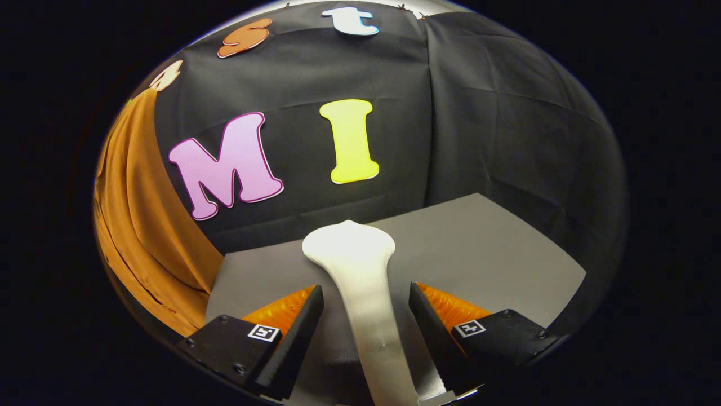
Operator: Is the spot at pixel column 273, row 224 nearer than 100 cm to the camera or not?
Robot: Yes.
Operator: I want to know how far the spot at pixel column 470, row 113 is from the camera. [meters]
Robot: 0.514 m.
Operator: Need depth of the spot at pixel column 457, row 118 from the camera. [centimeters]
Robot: 57.0 cm.
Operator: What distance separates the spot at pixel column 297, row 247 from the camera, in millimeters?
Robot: 237 mm.
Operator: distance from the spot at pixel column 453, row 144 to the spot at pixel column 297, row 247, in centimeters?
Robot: 71.4 cm.
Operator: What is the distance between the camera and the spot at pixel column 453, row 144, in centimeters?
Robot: 64.5 cm.
